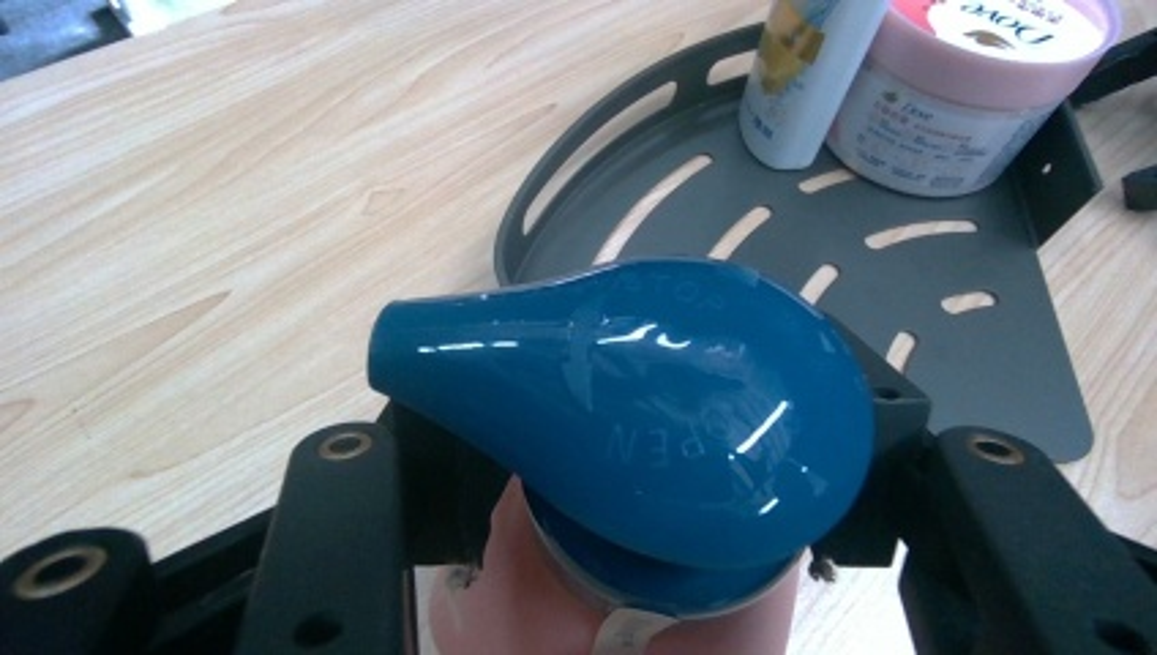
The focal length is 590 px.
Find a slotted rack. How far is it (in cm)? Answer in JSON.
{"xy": [648, 186], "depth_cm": 27.2}
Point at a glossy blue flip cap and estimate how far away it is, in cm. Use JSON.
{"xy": [653, 383], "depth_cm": 6.5}
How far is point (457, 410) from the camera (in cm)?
6.9
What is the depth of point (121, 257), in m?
0.243
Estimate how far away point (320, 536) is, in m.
0.058
